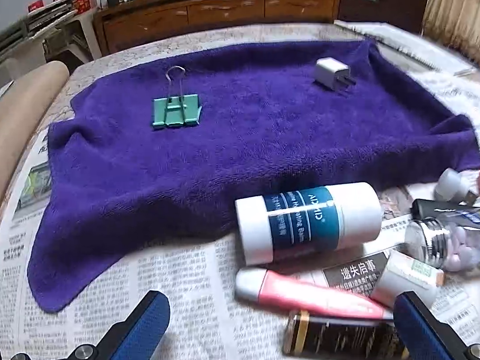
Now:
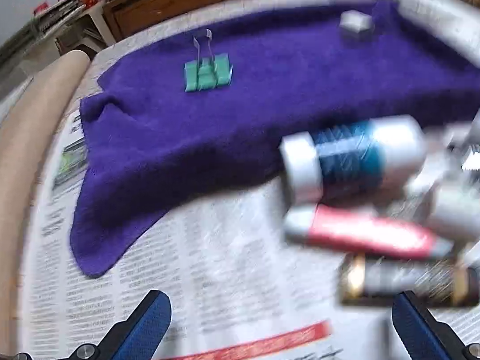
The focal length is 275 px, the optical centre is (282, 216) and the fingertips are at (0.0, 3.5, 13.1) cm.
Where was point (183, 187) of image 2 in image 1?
[140, 233]
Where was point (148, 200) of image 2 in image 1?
[105, 242]
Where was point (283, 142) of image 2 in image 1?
[237, 205]
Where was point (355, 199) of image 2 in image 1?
[305, 266]
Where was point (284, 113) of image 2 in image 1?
[246, 164]
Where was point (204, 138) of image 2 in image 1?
[164, 185]
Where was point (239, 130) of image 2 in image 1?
[198, 180]
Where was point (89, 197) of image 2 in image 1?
[47, 233]
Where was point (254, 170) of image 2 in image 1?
[210, 223]
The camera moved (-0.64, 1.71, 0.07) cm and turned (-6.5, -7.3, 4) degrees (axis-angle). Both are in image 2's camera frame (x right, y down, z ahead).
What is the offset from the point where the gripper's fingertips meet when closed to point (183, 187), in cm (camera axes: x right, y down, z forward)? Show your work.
Match in image 1: (140, 233)
Lens distortion: too large to triangulate
Depth ≈ 15.8 cm
Right of the camera ≈ -6.0 cm
Down from the camera ≈ -1.8 cm
Offset = (right, down, depth) - fingertips = (-6.0, -1.8, 15.8) - (0.0, 3.5, 13.1) = (-6.0, -5.3, 2.7) cm
If I closed now, would that point be between the fingertips? no
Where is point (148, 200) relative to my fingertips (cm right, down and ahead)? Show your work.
Match in image 1: (105, 242)
Lens distortion: too large to triangulate
Depth ≈ 15.4 cm
Right of the camera ≈ -8.2 cm
Down from the camera ≈ -1.0 cm
Offset = (right, down, depth) - fingertips = (-8.2, -1.0, 15.4) - (0.0, 3.5, 13.1) = (-8.2, -4.5, 2.3) cm
If I closed now, would that point be between the fingertips? no
